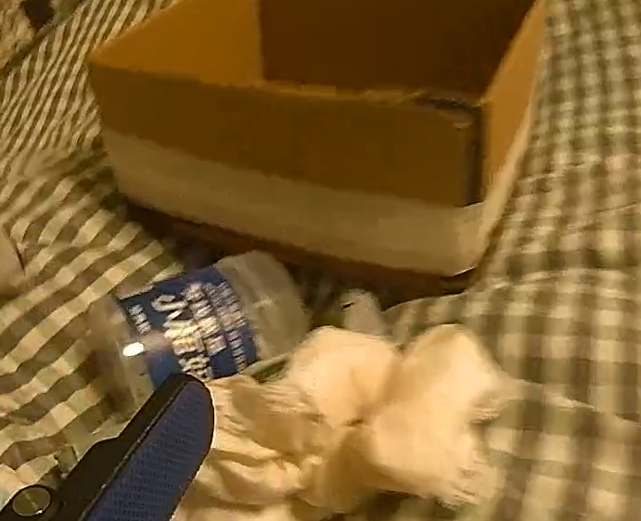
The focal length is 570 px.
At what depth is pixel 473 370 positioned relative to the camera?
0.535 feet

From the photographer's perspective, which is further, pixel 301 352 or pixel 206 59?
pixel 206 59

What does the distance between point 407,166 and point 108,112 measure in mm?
171

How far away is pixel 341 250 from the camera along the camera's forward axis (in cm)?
28.1

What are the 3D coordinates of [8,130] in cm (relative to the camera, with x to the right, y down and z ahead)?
(-31.0, -11.5, 48.7)

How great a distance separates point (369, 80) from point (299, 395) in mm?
311

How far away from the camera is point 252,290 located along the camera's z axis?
0.819 ft

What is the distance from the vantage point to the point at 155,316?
22.6 cm

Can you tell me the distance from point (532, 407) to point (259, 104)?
16.5cm

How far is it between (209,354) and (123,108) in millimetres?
141

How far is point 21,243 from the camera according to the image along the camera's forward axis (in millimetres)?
295

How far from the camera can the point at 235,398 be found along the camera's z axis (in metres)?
0.156

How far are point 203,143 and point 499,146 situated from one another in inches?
5.52

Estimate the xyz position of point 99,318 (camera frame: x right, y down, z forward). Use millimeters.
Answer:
(-96, 25, 233)

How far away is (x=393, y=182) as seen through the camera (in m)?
0.239

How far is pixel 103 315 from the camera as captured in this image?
0.756 ft

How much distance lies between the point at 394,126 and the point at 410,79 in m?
0.193

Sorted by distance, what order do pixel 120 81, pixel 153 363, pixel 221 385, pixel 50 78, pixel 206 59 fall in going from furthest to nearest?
pixel 50 78 > pixel 206 59 > pixel 120 81 > pixel 153 363 > pixel 221 385

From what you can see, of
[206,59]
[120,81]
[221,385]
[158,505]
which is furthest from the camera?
[206,59]

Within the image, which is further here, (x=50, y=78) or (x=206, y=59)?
(x=50, y=78)

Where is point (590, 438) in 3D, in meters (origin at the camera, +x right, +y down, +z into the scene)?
(0.084, 0.060, 0.164)

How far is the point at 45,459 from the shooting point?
20.5 cm

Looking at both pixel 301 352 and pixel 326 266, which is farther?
pixel 326 266
